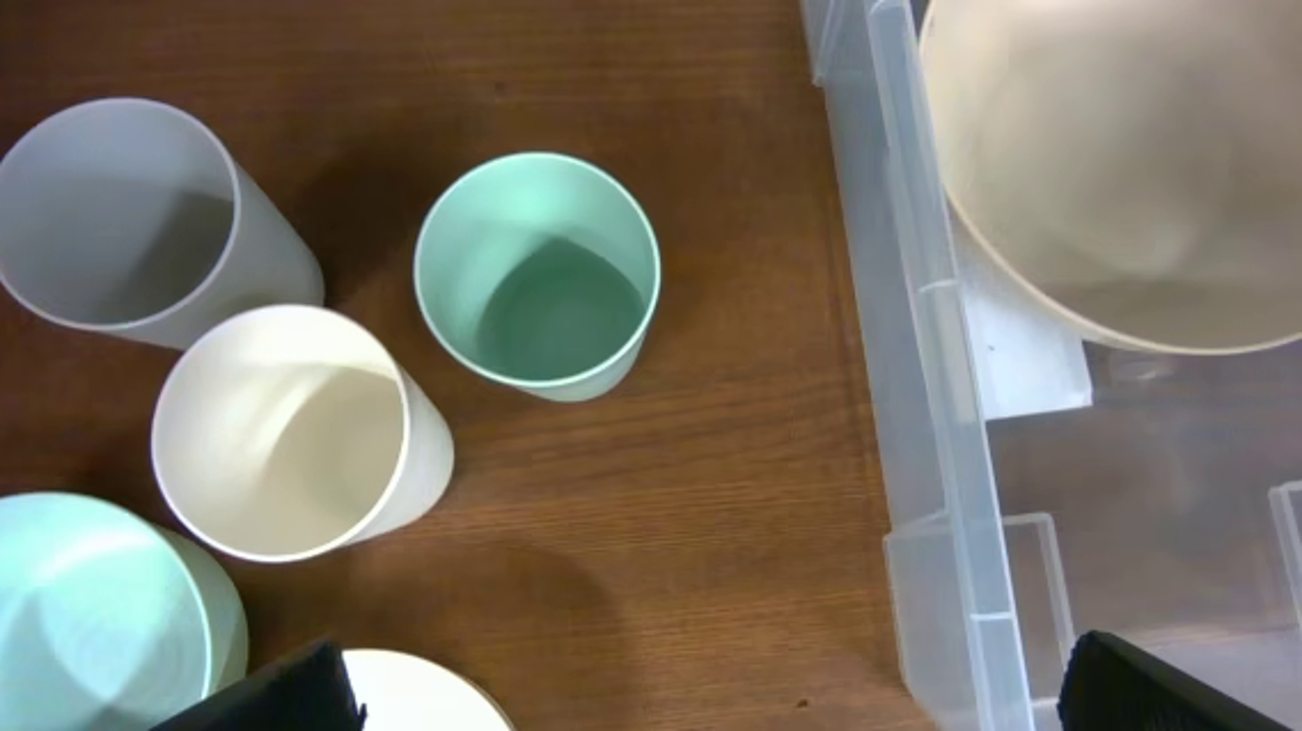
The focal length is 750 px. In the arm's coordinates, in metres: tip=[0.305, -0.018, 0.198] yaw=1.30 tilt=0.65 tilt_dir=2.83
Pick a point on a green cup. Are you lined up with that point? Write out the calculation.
Green cup: pixel (535, 250)
Where the gripper would land if lowered vertically: (694, 599)
Error right in the image ≈ -0.066 m
Error up in the image ≈ 0.134 m
Image right, in the arm's axes = (cos(yaw), sin(yaw)) = (cos(1.30), sin(1.30)) = (0.267, 0.964)
Image up, in the arm's axes = (-sin(yaw), cos(yaw)) = (-0.964, 0.267)
Move = error right × image right + error up × image up = -0.066 × (0.267, 0.964) + 0.134 × (-0.964, 0.267) = (-0.147, -0.028) m
Goal = tip + move = (0.305, -0.018) + (-0.147, -0.028) = (0.158, -0.046) m
Length of the move = √((-0.147)² + (-0.028)²) = 0.150 m
Lined up (within 0.02 m)? 0.150 ≥ 0.02, so no
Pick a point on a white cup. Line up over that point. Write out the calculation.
White cup: pixel (299, 438)
Where the gripper would land if lowered vertically: (694, 599)
Error right in the image ≈ -0.153 m
Error up in the image ≈ 0.059 m
Image right, in the arm's axes = (cos(yaw), sin(yaw)) = (cos(1.30), sin(1.30)) = (0.267, 0.964)
Image up, in the arm's axes = (-sin(yaw), cos(yaw)) = (-0.964, 0.267)
Move = error right × image right + error up × image up = -0.153 × (0.267, 0.964) + 0.059 × (-0.964, 0.267) = (-0.098, -0.132) m
Goal = tip + move = (0.305, -0.018) + (-0.098, -0.132) = (0.207, -0.150) m
Length of the move = √((-0.098)² + (-0.132)²) = 0.164 m
Lined up to begin with (within 0.02 m)? 0.164 ≥ 0.02, so no
